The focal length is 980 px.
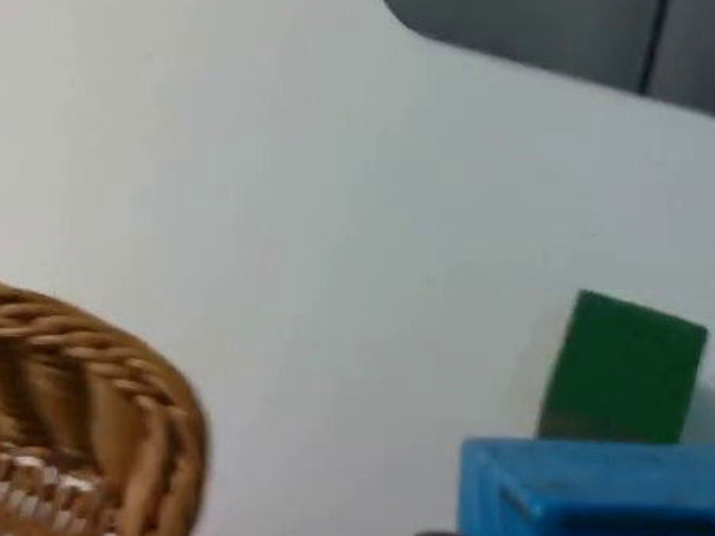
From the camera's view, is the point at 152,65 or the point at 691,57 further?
the point at 691,57

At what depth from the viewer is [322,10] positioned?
0.522 metres

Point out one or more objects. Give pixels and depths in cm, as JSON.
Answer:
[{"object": "green cube", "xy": [622, 367], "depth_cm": 36.7}, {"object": "basket", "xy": [4, 461], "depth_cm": 39.8}]

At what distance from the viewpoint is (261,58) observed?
0.511 m

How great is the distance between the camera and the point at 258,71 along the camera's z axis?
508 mm

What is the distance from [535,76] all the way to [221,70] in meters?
0.157

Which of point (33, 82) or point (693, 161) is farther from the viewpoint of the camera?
point (33, 82)

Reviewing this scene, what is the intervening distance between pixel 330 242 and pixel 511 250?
82mm

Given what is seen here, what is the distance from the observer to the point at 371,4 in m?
0.521

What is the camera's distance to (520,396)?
1.368 ft

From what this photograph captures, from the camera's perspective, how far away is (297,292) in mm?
449

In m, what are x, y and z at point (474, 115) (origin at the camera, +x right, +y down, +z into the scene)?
(0.056, -0.073, 0.485)

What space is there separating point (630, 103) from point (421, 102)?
0.321 feet

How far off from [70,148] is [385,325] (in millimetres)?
189

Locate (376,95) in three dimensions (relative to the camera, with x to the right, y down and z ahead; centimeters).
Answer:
(0.9, -8.5, 49.5)

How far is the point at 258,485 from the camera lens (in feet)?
1.338

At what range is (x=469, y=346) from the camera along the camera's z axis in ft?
1.410

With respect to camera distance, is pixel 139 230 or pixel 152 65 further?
pixel 152 65
